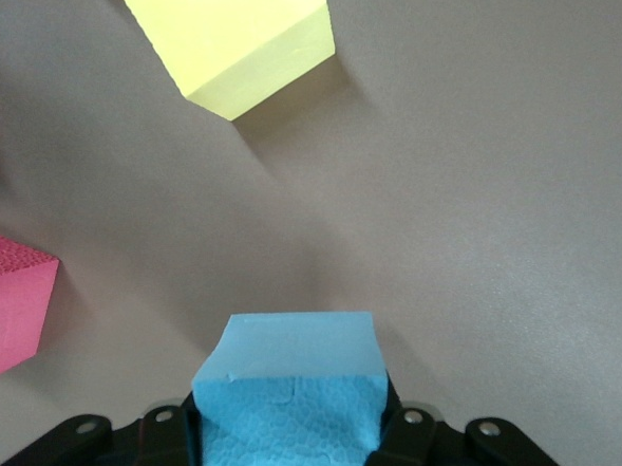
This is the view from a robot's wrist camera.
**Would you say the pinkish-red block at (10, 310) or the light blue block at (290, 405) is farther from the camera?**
Comparing how far the pinkish-red block at (10, 310) and the light blue block at (290, 405) are from the camera, the farther is the pinkish-red block.

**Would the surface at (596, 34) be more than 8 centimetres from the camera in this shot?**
yes

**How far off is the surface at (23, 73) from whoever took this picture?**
The camera sees the surface at (23, 73) at a depth of 21.9 centimetres.

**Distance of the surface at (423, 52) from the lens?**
The surface at (423, 52) appears at a camera distance of 19.5 centimetres.

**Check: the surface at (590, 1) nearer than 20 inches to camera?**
yes

